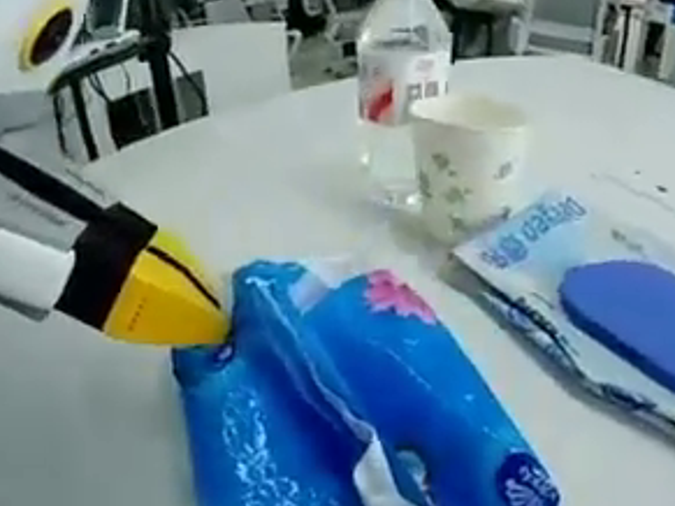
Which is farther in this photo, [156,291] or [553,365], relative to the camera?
[553,365]

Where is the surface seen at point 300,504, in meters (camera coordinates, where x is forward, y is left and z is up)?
(0.140, 0.014, -0.078)

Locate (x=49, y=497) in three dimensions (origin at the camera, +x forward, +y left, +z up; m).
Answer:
(0.181, 0.141, -0.101)

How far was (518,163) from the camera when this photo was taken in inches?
10.63

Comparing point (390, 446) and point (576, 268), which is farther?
point (576, 268)

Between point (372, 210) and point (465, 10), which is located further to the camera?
point (465, 10)

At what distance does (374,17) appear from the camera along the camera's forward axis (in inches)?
11.92

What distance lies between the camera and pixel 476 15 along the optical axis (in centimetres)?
325.9

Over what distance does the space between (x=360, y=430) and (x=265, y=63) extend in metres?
2.147

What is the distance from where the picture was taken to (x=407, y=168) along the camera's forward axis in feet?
1.132

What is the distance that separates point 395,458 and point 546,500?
4.8 cm

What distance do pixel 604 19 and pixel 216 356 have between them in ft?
9.811

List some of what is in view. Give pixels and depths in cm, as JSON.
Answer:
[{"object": "crinkled blue tissue pack", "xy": [346, 449], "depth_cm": 14.7}]

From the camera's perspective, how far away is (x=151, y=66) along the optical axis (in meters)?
0.839

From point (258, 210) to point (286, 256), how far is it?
0.265ft

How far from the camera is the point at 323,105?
63.2cm

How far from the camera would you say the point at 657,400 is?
174 mm

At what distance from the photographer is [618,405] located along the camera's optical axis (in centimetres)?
18.4
